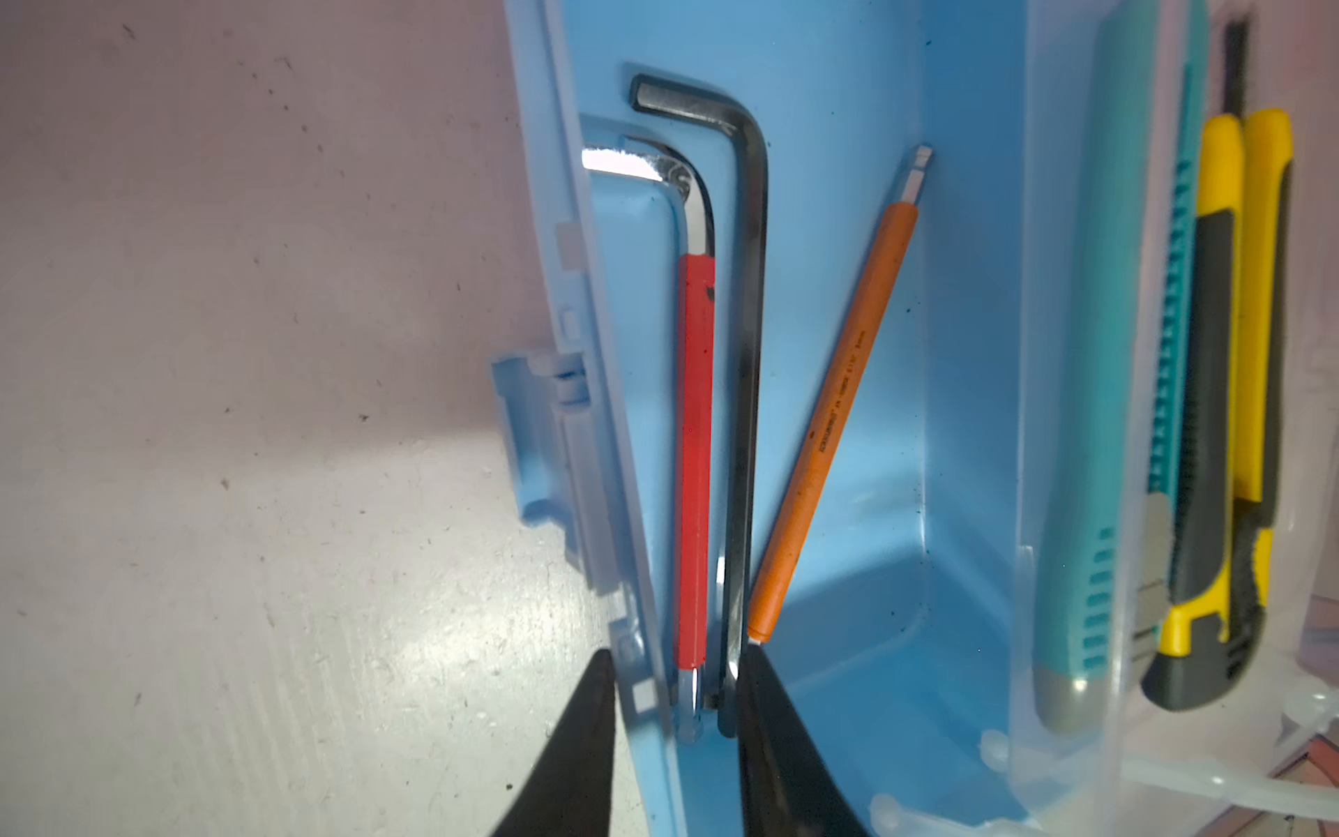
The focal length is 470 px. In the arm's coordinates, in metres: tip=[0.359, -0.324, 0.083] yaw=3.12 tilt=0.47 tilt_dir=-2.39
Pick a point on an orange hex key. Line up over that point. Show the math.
Orange hex key: pixel (841, 405)
Where the gripper would land: (669, 681)
Gap right in the picture: about 0.090 m
Gap up in the picture: about 0.041 m
Picture right, in the arm's axes = (cos(yaw), sin(yaw)) = (cos(3.12), sin(3.12)) = (-1.000, 0.022)
Picture up, in the arm's axes = (-sin(yaw), cos(yaw)) = (-0.022, -1.000)
Move = gap right * picture right + gap up * picture up = 0.090 * (-1.000, 0.022) + 0.041 * (-0.022, -1.000) = (-0.091, -0.039) m
Target = tip + move = (0.359, -0.324) + (-0.091, -0.039) = (0.268, -0.363) m
Length of the move = sqrt((-0.091)^2 + (-0.039)^2) = 0.099 m
Lined up already (within 0.02 m)? 0.099 >= 0.02, so no
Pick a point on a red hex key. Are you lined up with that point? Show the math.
Red hex key: pixel (692, 448)
Where the gripper would land: (669, 681)
Gap right in the picture: about 0.030 m
Gap up in the picture: about 0.031 m
Picture right, in the arm's axes = (cos(yaw), sin(yaw)) = (cos(3.12), sin(3.12)) = (-1.000, 0.022)
Picture up, in the arm's axes = (-sin(yaw), cos(yaw)) = (-0.022, -1.000)
Move = gap right * picture right + gap up * picture up = 0.030 * (-1.000, 0.022) + 0.031 * (-0.022, -1.000) = (-0.031, -0.030) m
Target = tip + move = (0.359, -0.324) + (-0.031, -0.030) = (0.328, -0.354) m
Length of the move = sqrt((-0.031)^2 + (-0.030)^2) = 0.043 m
Lined up (within 0.02 m)? 0.043 >= 0.02, so no
